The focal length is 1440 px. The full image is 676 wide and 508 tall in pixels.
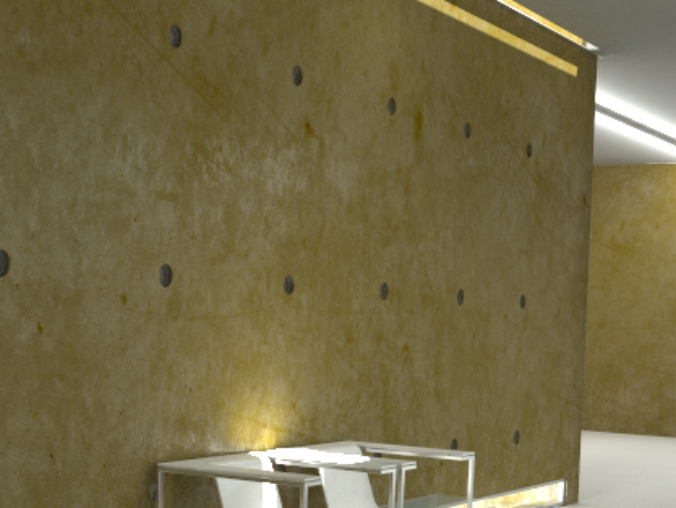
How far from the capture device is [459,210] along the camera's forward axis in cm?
861

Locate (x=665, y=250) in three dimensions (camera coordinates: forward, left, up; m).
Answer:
(17.38, -3.96, 0.04)

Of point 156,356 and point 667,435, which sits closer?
point 156,356

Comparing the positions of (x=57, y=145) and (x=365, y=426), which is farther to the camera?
(x=365, y=426)

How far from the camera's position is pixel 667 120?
45.6 feet

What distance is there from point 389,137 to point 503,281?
1810 millimetres

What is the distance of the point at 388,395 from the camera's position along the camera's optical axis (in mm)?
7836

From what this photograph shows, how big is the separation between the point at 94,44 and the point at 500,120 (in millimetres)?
4024

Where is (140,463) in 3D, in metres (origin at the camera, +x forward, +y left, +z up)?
(5.89, 0.81, -0.86)

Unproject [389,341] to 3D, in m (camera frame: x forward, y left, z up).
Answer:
(7.84, -0.28, -0.48)

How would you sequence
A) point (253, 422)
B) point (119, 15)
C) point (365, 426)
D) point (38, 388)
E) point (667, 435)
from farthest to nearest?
point (667, 435) → point (365, 426) → point (253, 422) → point (119, 15) → point (38, 388)

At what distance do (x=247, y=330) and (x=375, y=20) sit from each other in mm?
1988

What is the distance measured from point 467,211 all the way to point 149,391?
3.29 m

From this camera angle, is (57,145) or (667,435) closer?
(57,145)

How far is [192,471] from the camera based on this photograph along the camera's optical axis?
586cm

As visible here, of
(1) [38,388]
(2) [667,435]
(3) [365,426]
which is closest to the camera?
(1) [38,388]

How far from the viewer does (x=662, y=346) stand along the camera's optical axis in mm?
17324

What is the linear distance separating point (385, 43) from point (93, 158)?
8.38 feet

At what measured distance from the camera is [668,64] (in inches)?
430

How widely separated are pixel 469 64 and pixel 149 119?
3.23m

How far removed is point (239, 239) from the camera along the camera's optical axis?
6515mm

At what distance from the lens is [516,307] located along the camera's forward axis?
942 centimetres

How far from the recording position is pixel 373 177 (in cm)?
764
